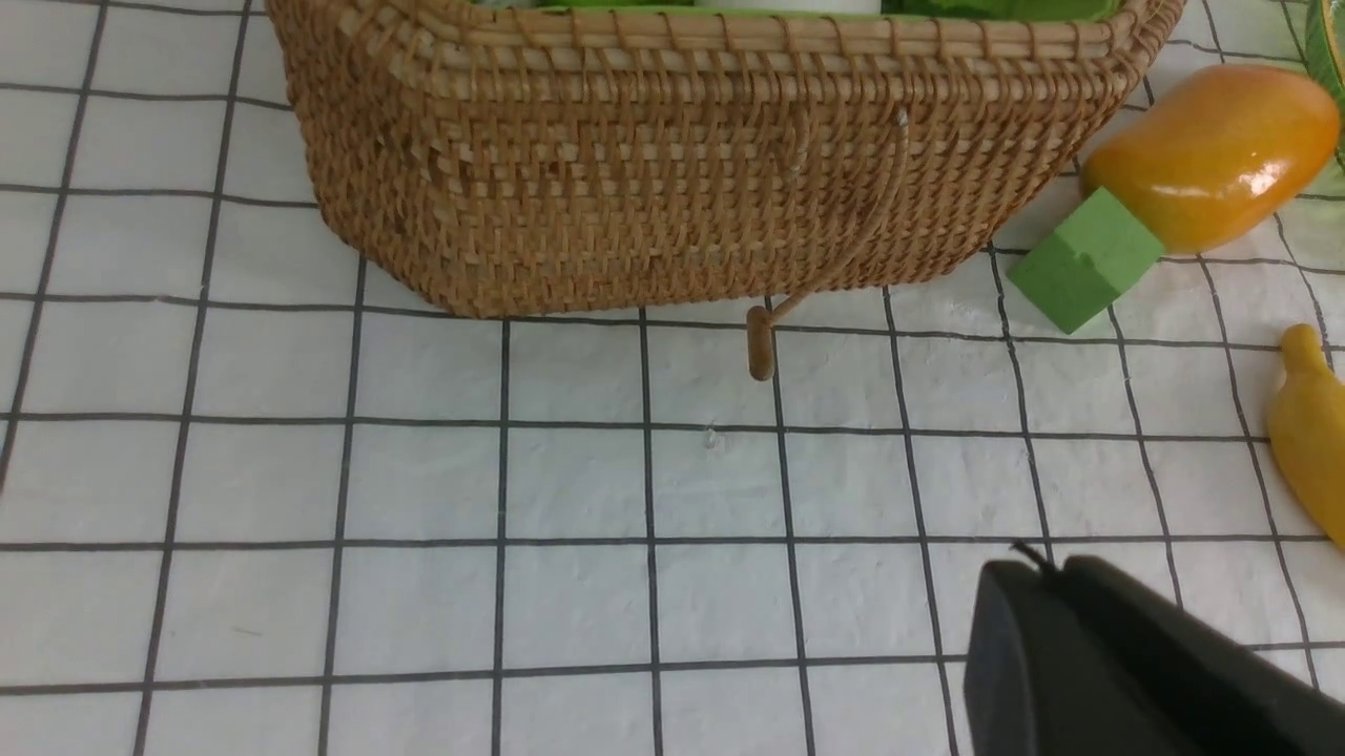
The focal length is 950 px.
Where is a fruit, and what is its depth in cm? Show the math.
Location: (1230, 143)
Edges: (1167, 93), (1265, 217)
Apparent size = √((1265 - 1167)² + (217 - 93)²) = 158 px
True size ≈ 6.2 cm
Distance = focal length · true size / apparent size = 950 · 6.2 / 158 = 37.3 cm
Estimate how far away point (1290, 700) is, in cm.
8.3
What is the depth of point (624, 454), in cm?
32.0
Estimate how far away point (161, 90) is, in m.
0.34
